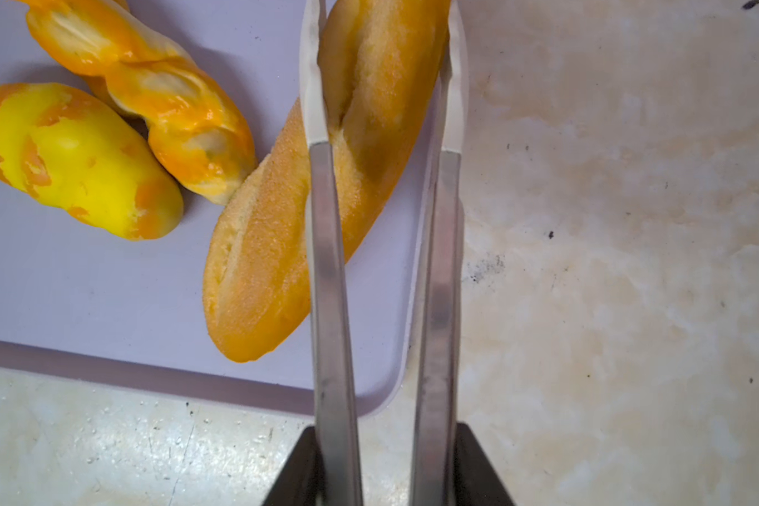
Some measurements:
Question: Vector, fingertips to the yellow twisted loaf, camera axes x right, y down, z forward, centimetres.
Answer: -12.3, -13.2, 9.6

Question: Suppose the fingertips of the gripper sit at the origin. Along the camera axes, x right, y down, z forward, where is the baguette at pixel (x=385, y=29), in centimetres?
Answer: 0.3, -12.6, 5.1

